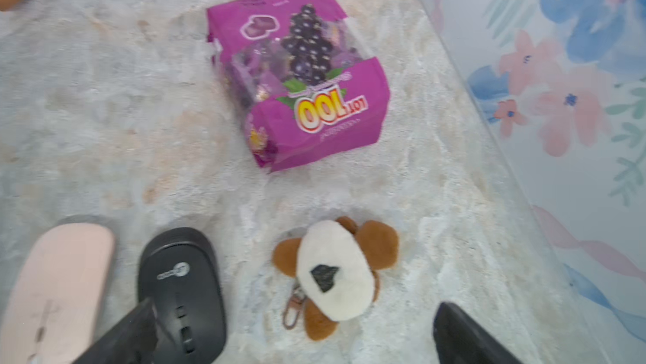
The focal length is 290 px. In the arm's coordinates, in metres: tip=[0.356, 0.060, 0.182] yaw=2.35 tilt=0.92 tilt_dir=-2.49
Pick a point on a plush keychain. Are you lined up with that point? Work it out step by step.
Plush keychain: at (334, 275)
Spot straight below the gripper: (269, 309)
Error right in the image ≈ 0.049 m
Error up in the image ≈ 0.024 m
Image right, in the arm's axes = (cos(yaw), sin(yaw)) = (cos(2.35), sin(2.35)) = (-0.703, 0.711)
Image up, in the arm's axes = (-sin(yaw), cos(yaw)) = (-0.711, -0.703)
Move = error right × image right + error up × image up = 0.049 × (-0.703, 0.711) + 0.024 × (-0.711, -0.703) = (-0.052, 0.018) m
New position = tip + move = (0.356, 0.060) + (-0.052, 0.018) = (0.304, 0.078) m
Distance to move = √((-0.052)² + 0.018²) = 0.055 m
Lined up (within 0.02 m)? 0.055 ≥ 0.02, so no
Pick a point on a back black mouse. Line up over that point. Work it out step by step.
Back black mouse: at (183, 290)
Spot straight below the gripper: (269, 309)
Error right in the image ≈ -0.066 m
Error up in the image ≈ 0.012 m
Image right, in the arm's axes = (cos(yaw), sin(yaw)) = (cos(2.35), sin(2.35)) = (-0.703, 0.711)
Image up, in the arm's axes = (-sin(yaw), cos(yaw)) = (-0.711, -0.703)
Move = error right × image right + error up × image up = -0.066 × (-0.703, 0.711) + 0.012 × (-0.711, -0.703) = (0.038, -0.055) m
New position = tip + move = (0.356, 0.060) + (0.038, -0.055) = (0.394, 0.005) m
Distance to move = √(0.038² + (-0.055)²) = 0.067 m
Lined up before the move (within 0.02 m)? 0.067 ≥ 0.02, so no
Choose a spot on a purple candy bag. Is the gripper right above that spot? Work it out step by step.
Purple candy bag: at (300, 82)
Spot straight below the gripper: (269, 309)
Error right in the image ≈ 0.014 m
Error up in the image ≈ 0.172 m
Image right, in the arm's axes = (cos(yaw), sin(yaw)) = (cos(2.35), sin(2.35)) = (-0.703, 0.711)
Image up, in the arm's axes = (-sin(yaw), cos(yaw)) = (-0.711, -0.703)
Move = error right × image right + error up × image up = 0.014 × (-0.703, 0.711) + 0.172 × (-0.711, -0.703) = (-0.132, -0.111) m
New position = tip + move = (0.356, 0.060) + (-0.132, -0.111) = (0.224, -0.051) m
Distance to move = √((-0.132)² + (-0.111)²) = 0.172 m
Lined up (within 0.02 m)? 0.172 ≥ 0.02, so no
